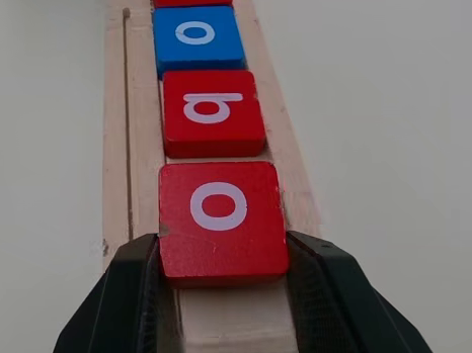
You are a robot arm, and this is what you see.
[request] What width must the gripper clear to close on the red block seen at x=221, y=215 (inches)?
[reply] About 1.2 in.
